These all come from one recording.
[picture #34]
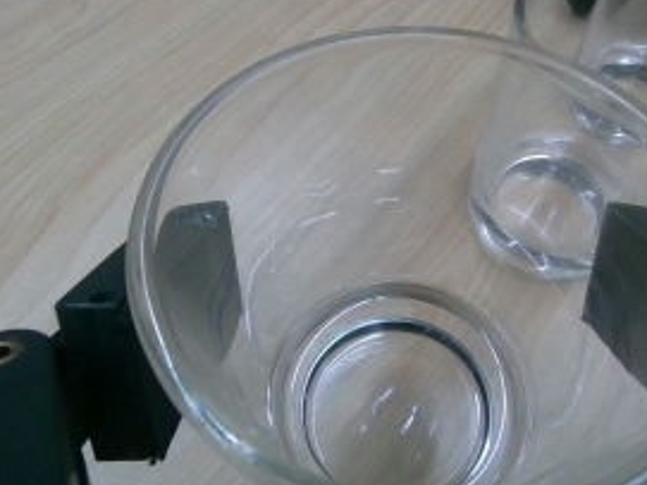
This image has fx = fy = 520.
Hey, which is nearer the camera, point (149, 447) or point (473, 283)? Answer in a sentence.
In this photo, of point (149, 447) and point (473, 283), the one closer to the camera is point (149, 447).
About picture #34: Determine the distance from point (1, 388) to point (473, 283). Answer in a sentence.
The distance separating point (1, 388) and point (473, 283) is roughly 14.2 centimetres.
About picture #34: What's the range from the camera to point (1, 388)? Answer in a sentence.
Along the camera's viewing axis, point (1, 388) is 6.7 centimetres out.
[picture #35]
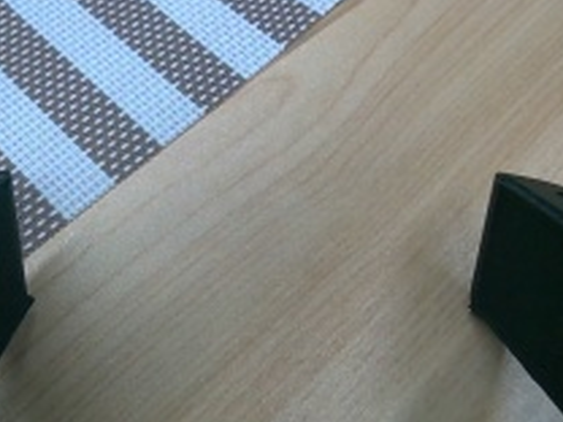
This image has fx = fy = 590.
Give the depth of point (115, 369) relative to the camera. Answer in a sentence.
Judging by eye, point (115, 369) is 9.3 centimetres from the camera.
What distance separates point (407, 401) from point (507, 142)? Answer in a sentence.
distance from point (407, 401) to point (507, 142) is roughly 5.7 centimetres
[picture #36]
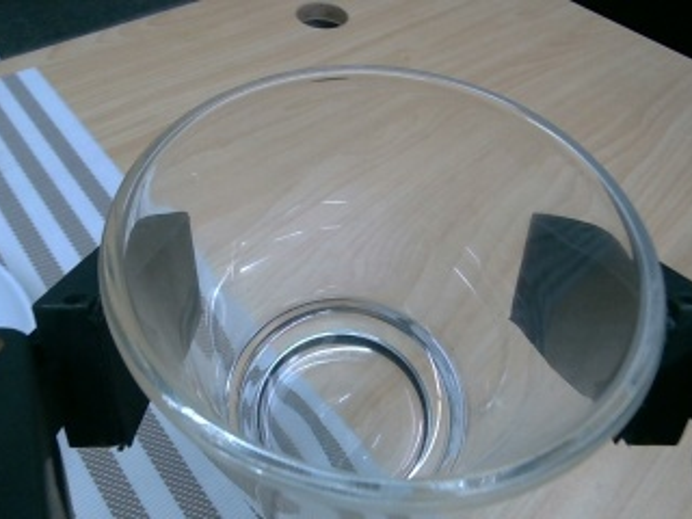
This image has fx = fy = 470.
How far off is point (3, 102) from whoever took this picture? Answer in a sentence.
The camera is separated from point (3, 102) by 32.9 centimetres.
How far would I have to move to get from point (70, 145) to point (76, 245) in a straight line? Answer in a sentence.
The direct distance between point (70, 145) and point (76, 245) works out to 8.9 centimetres.
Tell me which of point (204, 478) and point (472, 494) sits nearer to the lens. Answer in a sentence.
Comparing point (204, 478) and point (472, 494), the smaller distance from the camera belongs to point (472, 494).
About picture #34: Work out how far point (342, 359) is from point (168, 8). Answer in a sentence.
The segment joining point (342, 359) and point (168, 8) has a length of 21.0 centimetres.
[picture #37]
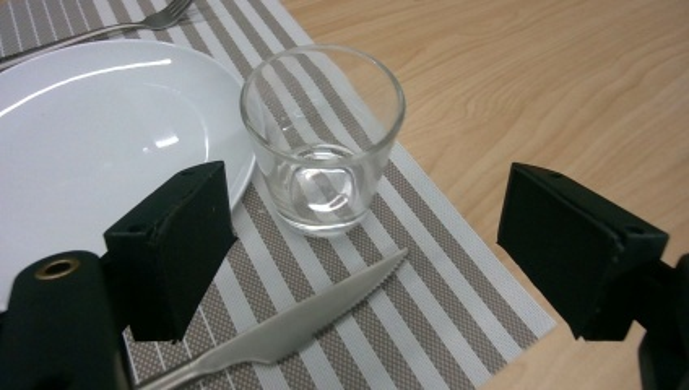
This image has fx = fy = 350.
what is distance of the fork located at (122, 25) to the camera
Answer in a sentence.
The fork located at (122, 25) has a depth from the camera of 29.5 centimetres.
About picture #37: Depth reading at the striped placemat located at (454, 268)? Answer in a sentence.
Along the camera's viewing axis, the striped placemat located at (454, 268) is 21.1 centimetres out.
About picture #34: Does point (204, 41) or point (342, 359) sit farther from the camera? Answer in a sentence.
Between point (204, 41) and point (342, 359), the greater distance from the camera belongs to point (204, 41).
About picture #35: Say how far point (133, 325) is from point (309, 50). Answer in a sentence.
The segment joining point (133, 325) and point (309, 50) has a length of 6.8 centimetres.
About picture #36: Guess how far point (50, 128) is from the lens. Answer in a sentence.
Point (50, 128) has a depth from the camera of 31.9 centimetres.
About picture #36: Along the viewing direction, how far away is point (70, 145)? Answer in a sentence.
Seen from the camera, point (70, 145) lies at a depth of 31.1 centimetres.
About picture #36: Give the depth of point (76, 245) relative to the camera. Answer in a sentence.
Point (76, 245) sits 26.4 centimetres from the camera.
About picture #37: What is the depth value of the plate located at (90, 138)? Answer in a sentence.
From where the picture was taken, the plate located at (90, 138) is about 23.8 centimetres away.
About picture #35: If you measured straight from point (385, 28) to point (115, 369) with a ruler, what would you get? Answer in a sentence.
The distance separating point (385, 28) and point (115, 369) is roughly 9.0 centimetres.
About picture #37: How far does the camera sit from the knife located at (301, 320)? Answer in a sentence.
The z-distance from the camera to the knife located at (301, 320) is 18.7 centimetres.
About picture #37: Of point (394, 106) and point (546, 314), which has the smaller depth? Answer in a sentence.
The nearer to the camera, of point (394, 106) and point (546, 314), is point (394, 106).
